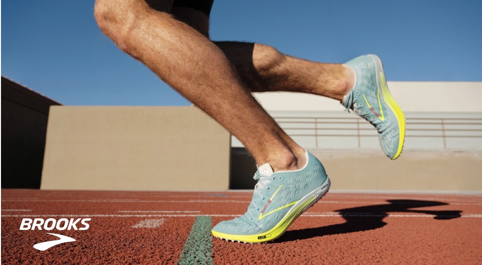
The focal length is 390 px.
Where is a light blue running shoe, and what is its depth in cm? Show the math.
Pixel: (276, 203)
Edge pixels: (226, 239), (323, 167)
Size in pixels = √((323 - 226)² + (239 - 167)²) = 121 px
Physical size ≈ 23.0 cm
Distance from the camera = focal length × physical size / size in pixels = 390 × 23.0 / 121 = 74.1 cm
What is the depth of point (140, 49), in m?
0.678
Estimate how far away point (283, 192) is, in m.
0.750
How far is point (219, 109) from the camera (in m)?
0.686
